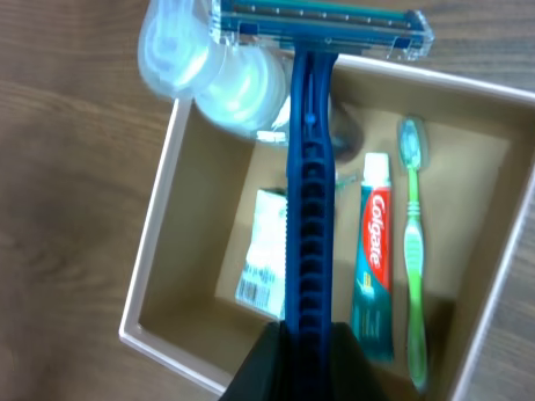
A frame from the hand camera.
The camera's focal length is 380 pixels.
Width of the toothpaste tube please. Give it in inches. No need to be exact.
1 in
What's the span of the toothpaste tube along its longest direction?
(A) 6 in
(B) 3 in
A
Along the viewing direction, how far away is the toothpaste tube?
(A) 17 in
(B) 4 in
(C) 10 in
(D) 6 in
C
